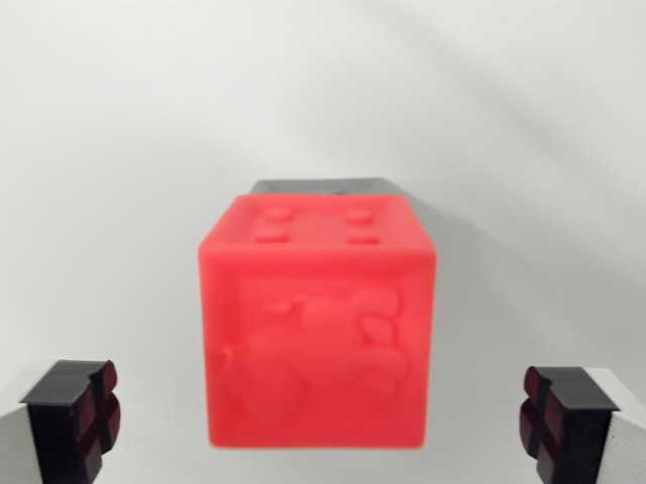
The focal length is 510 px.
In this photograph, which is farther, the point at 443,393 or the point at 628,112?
the point at 443,393

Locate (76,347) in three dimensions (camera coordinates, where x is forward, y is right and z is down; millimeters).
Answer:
(237, -117, 48)

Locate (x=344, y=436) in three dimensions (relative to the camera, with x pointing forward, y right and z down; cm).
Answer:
(12.5, 0.3, 4.7)

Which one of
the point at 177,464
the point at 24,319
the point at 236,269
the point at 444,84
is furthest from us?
the point at 177,464

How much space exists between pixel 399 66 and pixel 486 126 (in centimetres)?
4.3

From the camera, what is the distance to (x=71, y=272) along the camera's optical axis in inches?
8.94

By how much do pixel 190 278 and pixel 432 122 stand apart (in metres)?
0.12

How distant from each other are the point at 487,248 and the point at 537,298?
1.34 inches

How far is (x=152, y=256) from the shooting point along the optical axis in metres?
0.23

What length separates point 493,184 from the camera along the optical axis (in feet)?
0.71

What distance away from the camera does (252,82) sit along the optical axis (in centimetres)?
20.5

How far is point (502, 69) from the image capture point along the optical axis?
20.3 centimetres

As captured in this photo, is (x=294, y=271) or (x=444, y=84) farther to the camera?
(x=444, y=84)

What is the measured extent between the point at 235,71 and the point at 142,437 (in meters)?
0.18

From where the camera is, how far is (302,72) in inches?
8.01

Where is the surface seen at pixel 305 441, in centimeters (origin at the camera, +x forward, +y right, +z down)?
(12.5, -0.6, 4.8)

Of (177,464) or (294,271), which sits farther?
(177,464)

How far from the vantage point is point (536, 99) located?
0.21 meters

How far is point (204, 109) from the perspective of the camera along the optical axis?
208 millimetres

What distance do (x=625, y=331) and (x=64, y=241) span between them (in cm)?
25.3

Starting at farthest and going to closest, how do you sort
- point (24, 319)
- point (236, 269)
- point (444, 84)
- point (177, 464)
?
point (177, 464) → point (24, 319) → point (444, 84) → point (236, 269)

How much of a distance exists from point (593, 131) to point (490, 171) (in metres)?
0.04

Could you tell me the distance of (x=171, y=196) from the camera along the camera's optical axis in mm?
218
